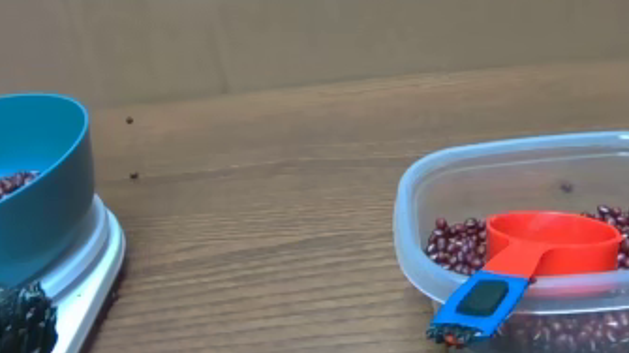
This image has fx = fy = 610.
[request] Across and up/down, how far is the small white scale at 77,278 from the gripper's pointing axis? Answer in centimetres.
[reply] left by 16.2, down by 17.1
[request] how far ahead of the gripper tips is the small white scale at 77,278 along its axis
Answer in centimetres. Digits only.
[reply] 20.4
